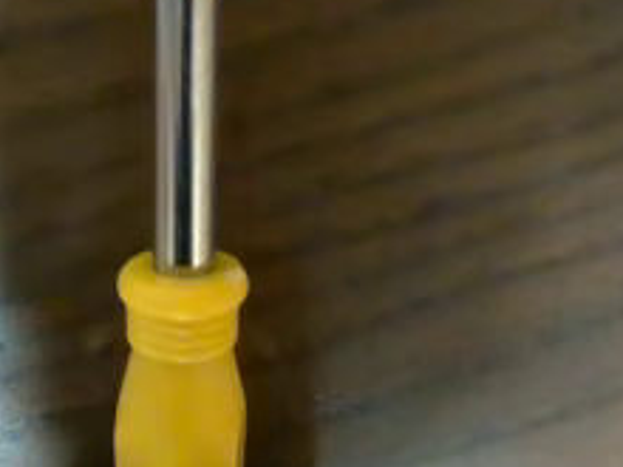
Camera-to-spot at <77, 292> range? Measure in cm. Somewhere near 8.2 cm.
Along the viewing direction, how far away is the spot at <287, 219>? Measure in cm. Its depth is about 8.2 cm.
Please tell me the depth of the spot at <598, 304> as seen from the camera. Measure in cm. Maybe 8.8 cm.
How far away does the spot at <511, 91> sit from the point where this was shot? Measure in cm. It's roughly 8.0 cm from the lens.
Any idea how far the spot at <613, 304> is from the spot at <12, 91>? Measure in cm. 5.7 cm
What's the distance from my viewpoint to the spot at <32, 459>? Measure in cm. It's roughly 8.8 cm from the lens.
